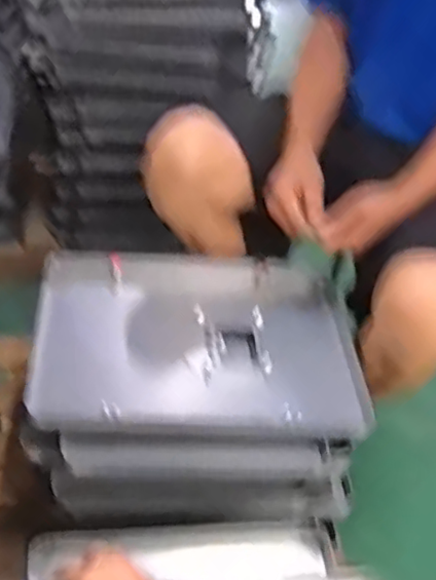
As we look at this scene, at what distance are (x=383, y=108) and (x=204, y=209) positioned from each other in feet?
1.038

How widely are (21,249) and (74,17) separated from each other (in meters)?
0.465

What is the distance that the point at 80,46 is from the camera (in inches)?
57.02

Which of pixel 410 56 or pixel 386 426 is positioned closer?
pixel 410 56

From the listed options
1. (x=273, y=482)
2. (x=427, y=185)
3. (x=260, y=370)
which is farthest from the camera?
(x=427, y=185)

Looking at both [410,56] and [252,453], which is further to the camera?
[410,56]

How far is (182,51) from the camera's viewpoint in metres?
1.473

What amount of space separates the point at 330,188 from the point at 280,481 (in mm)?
528

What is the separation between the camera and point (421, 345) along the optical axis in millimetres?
924

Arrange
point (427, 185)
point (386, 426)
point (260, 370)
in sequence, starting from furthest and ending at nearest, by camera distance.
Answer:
point (386, 426), point (427, 185), point (260, 370)

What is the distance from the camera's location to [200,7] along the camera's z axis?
1428 millimetres

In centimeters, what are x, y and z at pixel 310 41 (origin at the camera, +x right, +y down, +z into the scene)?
(14.1, -37.5, 118.1)

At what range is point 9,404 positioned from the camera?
116.8cm

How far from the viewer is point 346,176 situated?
1.175m

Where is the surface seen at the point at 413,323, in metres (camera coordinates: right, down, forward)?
(0.265, 0.054, 0.926)

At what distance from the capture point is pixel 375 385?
1025 millimetres

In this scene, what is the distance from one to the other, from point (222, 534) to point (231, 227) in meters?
0.526

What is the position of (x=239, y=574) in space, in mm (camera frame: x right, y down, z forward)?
(25, 305, 657)

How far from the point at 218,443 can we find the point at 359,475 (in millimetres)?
942

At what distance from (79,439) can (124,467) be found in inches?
2.71

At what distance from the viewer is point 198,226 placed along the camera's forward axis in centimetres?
106.8

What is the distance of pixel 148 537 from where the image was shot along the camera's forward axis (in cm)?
68.4
